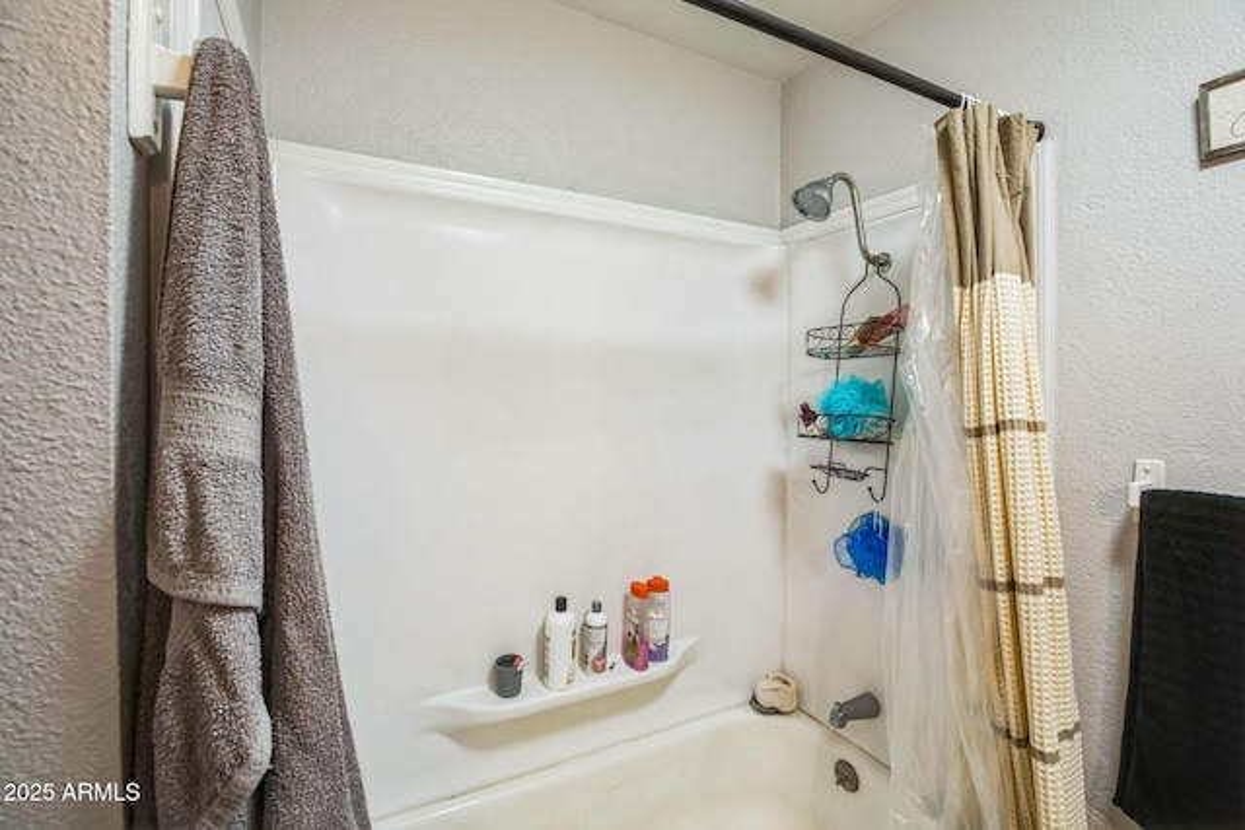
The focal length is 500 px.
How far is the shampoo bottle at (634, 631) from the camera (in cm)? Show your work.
Edge pixels: (635, 580), (634, 670)
Real size ≈ 24.0 cm
Size in the image = √((635 − 634)² + (670 − 580)²) = 90 px
Distance from the camera = focal length × real size / size in the image = 500 × 24.0 / 90 = 133.3 cm
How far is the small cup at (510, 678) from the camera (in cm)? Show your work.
Edge pixels: (508, 653), (508, 699)
Real size ≈ 10.8 cm
Size in the image = 699 − 653 = 46 px
Distance from the camera = focal length × real size / size in the image = 500 × 10.8 / 46 = 117.4 cm
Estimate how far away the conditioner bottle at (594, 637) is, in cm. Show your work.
Edge pixels: (594, 599), (594, 674)
Real size ≈ 19.1 cm
Size in the image = 674 − 599 = 75 px
Distance from the camera = focal length × real size / size in the image = 500 × 19.1 / 75 = 127.3 cm
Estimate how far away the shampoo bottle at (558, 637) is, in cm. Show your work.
Edge pixels: (560, 595), (557, 691)
Real size ≈ 23.3 cm
Size in the image = √((560 − 557)² + (691 − 595)²) = 96 px
Distance from the camera = focal length × real size / size in the image = 500 × 23.3 / 96 = 121.4 cm
